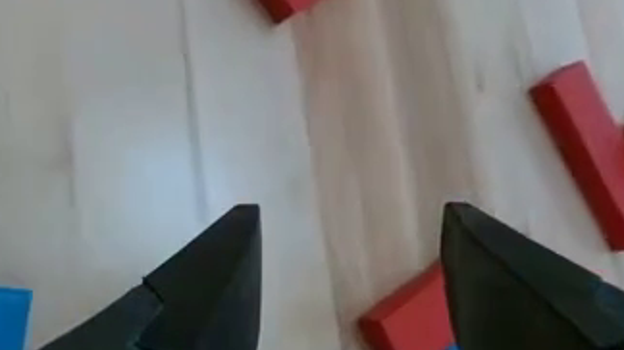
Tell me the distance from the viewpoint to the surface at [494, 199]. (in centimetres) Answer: 28.1 cm.
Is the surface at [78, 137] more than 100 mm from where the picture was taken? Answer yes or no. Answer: Yes.
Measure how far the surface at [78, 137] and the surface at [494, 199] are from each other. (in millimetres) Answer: 177 mm.
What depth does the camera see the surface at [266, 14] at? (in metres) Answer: 0.241 m.
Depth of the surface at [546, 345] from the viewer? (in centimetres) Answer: 7.2 cm.
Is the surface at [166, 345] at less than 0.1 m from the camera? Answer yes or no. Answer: Yes.
